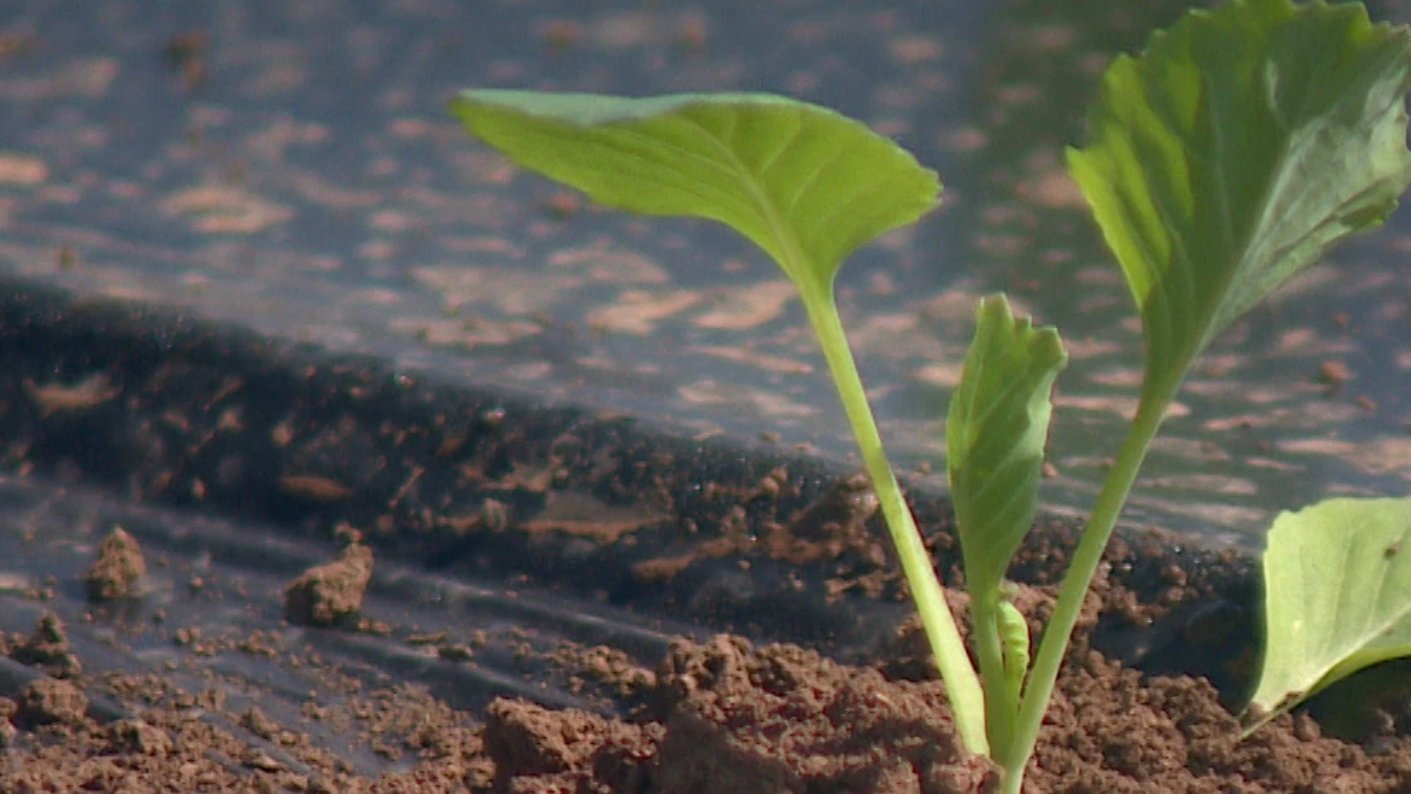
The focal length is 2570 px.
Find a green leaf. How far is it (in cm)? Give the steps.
Pixel: (716, 162)
Edge pixels: (449, 108), (929, 206)
Size in pixels = √((929 − 449)² + (206 − 108)²) = 490 px
Real size ≈ 5.4 cm
Depth = focal length × real size ÷ size in pixels = 2570 × 5.4 ÷ 490 = 28.3 cm
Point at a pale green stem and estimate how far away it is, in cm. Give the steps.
Pixel: (902, 526)
Edge pixels: (809, 286), (983, 749)
Size in pixels = √((983 − 809)² + (749 − 286)²) = 495 px
Real size ≈ 5.9 cm
Depth = focal length × real size ÷ size in pixels = 2570 × 5.9 ÷ 495 = 30.6 cm
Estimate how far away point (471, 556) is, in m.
0.390
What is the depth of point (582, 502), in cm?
39.2
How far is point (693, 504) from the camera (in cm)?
38.6
